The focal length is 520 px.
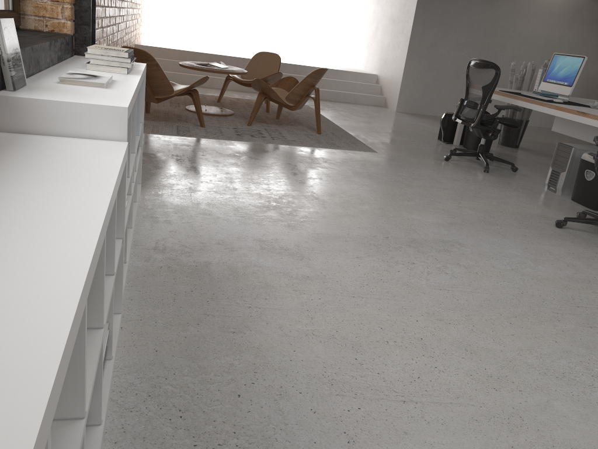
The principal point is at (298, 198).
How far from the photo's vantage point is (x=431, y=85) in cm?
902

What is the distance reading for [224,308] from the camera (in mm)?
2124

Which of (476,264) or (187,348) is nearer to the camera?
(187,348)

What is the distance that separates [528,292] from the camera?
2682mm

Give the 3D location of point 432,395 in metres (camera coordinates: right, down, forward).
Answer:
(0.46, 0.68, 1.77)

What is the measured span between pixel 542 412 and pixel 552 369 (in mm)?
309

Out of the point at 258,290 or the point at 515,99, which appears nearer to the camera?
the point at 258,290

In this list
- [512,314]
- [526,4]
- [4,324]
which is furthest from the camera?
[526,4]

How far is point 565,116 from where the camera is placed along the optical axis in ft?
15.8

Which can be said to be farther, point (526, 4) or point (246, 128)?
point (526, 4)

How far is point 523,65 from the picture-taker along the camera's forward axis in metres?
7.03

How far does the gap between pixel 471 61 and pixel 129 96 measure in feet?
14.6

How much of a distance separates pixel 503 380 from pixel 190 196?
2170mm

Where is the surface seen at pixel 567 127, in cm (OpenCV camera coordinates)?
(309, -81, 595)

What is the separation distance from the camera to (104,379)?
1558mm

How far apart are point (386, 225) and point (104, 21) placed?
116 inches

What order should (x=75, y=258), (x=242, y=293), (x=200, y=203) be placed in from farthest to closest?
(x=200, y=203) → (x=242, y=293) → (x=75, y=258)

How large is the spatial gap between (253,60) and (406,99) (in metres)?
2.97

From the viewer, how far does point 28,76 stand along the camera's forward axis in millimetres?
2009

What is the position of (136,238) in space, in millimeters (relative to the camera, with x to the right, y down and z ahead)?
(-828, 207, 2643)

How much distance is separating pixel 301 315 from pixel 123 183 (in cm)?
90

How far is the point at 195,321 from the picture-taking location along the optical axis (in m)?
2.00

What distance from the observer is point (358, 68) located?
10868 millimetres
